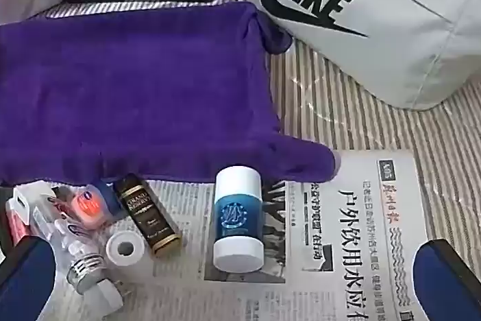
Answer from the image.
In a top-bottom mirrored copy of this photo, which side shows the round orange tin at x=89, y=206, left or right?
Answer: left
Suppose the arm on whichever side of the frame is closer handles the round orange tin at x=89, y=206. Is that the right-side arm?
Answer: no
If you pull the purple towel at x=115, y=92 toward the centre of the photo, on which side of it are you, right or left?
Answer: right
Would tapping the tape roll at x=127, y=249 from the right move it closer to the middle of the image?
Answer: no
